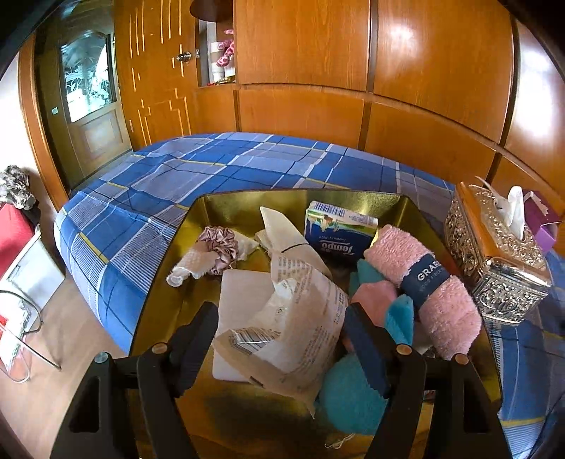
[request] If you stretched a string from the surface at (331, 374) straight to the surface at (409, 136), how long would it be?
[reply] about 21.4 inches
[request] From the viewpoint of this shot, is the surface at (146, 231) under 5 inches away?
[reply] no
[request] Is the surface at (310, 334) further back in the scene than the surface at (266, 181)?
[reply] no
[request] Is the surface at (331, 374) more in the foreground than the surface at (140, 230)?
[reply] yes
[request] Would you say the surface at (409, 136) lies more than 7 inches from where the camera is?
[reply] yes
